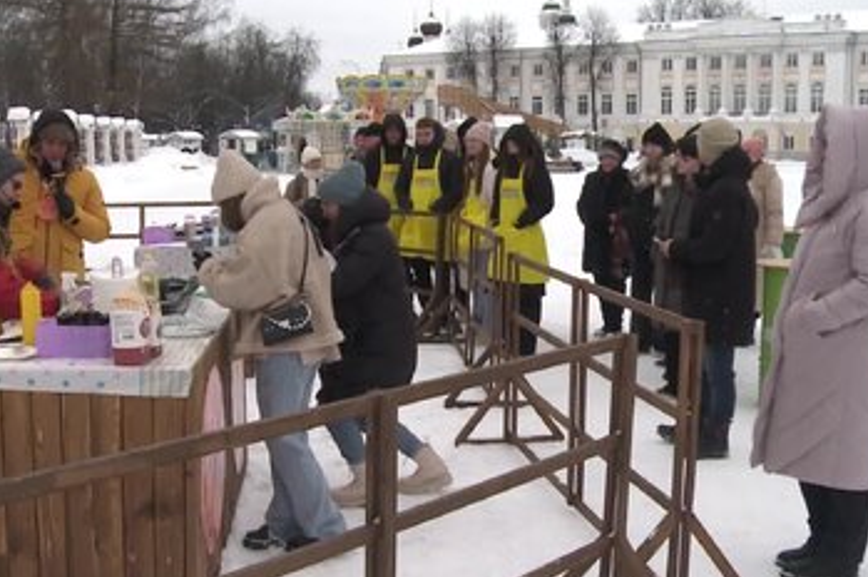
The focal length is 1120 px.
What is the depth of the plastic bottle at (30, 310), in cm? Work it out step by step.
Endpoints: (30, 281), (32, 347)
Real span ≈ 26.0 cm
Span in the image = √((32 − 30)² + (347 − 281)²) = 66 px
Distance = focal length × real span ÷ span in the image = 1120 × 26.0 ÷ 66 = 441.2 cm
